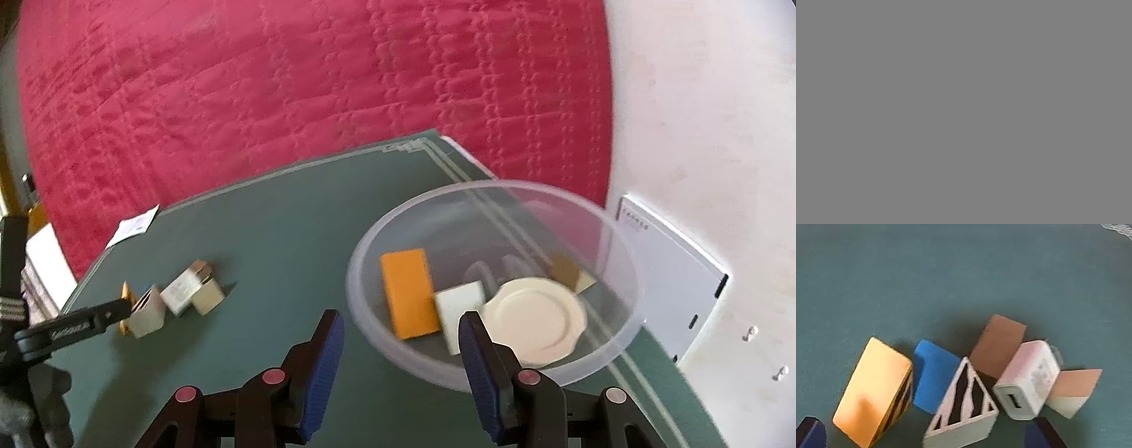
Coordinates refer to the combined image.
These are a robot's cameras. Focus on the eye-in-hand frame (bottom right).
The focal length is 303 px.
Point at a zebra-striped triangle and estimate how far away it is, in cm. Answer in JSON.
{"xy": [965, 411], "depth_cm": 14.9}
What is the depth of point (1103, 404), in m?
0.186
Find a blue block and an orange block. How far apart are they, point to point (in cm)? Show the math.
Blue block: at (936, 376), depth ≈ 18.0 cm
Orange block: at (872, 391), depth ≈ 16.3 cm
Difference across the image ≈ 3.6 cm
Depth difference = 18.0 - 16.3 = 1.7 cm
Straight-line distance = √(difference across the image² + depth difference²) = √(3.6² + 1.7²) = 4.0 cm
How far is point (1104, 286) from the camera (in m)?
0.296
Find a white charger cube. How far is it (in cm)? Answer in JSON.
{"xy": [1028, 381], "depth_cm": 16.5}
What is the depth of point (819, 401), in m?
0.182
